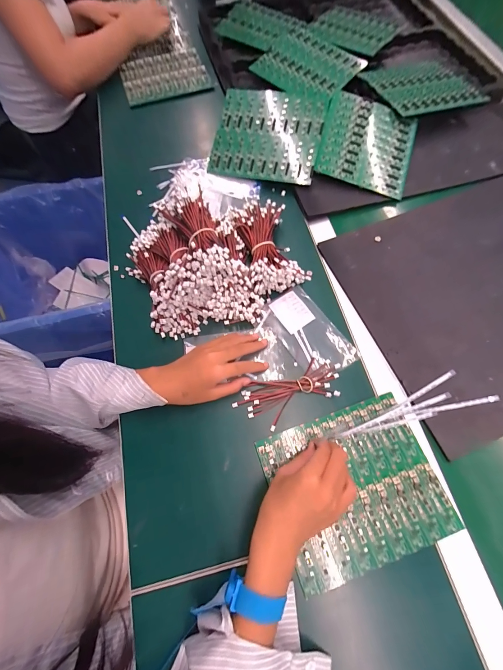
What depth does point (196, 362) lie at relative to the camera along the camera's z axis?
0.349 metres

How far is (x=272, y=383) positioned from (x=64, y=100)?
31.86 inches

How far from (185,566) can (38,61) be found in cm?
94.5

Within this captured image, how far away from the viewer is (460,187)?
505 mm

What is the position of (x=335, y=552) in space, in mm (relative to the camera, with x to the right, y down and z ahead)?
(94, 246, 311)

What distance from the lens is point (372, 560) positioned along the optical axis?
30.6 cm

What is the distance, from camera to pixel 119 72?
0.626m

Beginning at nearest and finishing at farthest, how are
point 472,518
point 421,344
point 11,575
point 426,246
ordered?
point 11,575 → point 472,518 → point 421,344 → point 426,246

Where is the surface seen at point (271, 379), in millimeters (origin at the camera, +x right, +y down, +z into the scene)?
(28, 64, 393)

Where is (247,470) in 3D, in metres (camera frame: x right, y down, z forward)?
(-0.005, 0.172, 0.348)

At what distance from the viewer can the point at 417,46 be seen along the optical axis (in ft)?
2.086

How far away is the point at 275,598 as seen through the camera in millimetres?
263

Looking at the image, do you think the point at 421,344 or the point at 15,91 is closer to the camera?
the point at 421,344

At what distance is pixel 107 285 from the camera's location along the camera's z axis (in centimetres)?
87.1

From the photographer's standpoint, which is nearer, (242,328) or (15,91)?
(242,328)

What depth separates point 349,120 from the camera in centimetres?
51.9

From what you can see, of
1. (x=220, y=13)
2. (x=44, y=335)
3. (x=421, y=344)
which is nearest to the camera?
(x=421, y=344)

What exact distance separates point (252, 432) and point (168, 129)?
704 millimetres

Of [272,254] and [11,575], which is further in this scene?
[272,254]

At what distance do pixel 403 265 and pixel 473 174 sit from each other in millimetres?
260

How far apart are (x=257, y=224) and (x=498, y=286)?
15.54 inches

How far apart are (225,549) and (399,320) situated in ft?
1.259

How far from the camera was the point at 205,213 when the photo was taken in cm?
39.8
